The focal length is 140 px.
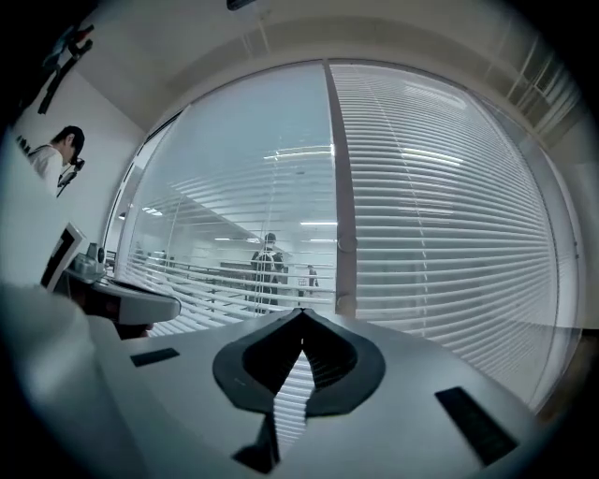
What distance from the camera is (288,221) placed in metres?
0.319

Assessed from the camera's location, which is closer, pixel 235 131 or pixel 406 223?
pixel 406 223

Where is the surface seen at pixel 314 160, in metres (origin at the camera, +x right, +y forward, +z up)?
(0.035, 0.339, 0.202)

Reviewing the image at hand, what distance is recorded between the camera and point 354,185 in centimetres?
28.5

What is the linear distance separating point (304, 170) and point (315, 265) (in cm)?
23.5

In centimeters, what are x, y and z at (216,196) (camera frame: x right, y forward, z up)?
(-24.9, 37.7, 12.3)

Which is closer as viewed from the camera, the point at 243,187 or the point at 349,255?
the point at 349,255

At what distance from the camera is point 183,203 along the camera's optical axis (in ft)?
1.324

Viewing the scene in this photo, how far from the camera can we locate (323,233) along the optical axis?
29.4 cm

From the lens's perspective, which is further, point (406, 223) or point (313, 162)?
point (313, 162)

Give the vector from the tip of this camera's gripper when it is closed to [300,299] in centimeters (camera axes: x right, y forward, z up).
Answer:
(0.8, 16.4, -7.1)

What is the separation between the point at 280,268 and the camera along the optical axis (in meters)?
0.299

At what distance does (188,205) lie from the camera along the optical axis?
1.302 feet

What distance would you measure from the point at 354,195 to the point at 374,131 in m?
0.237

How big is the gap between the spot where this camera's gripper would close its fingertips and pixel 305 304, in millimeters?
180

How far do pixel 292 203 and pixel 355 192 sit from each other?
0.143m

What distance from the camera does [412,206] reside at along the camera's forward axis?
0.253 m

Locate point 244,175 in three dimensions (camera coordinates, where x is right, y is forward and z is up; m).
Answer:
(-0.161, 0.376, 0.183)

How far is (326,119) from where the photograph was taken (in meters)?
0.365

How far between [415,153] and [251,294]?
1.780ft

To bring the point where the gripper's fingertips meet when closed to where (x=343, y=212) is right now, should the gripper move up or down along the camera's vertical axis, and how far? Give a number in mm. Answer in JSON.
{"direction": "up", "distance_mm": 103}

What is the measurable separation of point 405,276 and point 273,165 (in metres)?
0.411

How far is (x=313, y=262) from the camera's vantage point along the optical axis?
0.286m

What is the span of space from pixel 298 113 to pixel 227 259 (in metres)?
0.522

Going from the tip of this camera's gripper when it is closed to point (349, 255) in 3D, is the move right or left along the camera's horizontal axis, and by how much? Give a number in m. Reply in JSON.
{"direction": "right", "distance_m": 0.097}
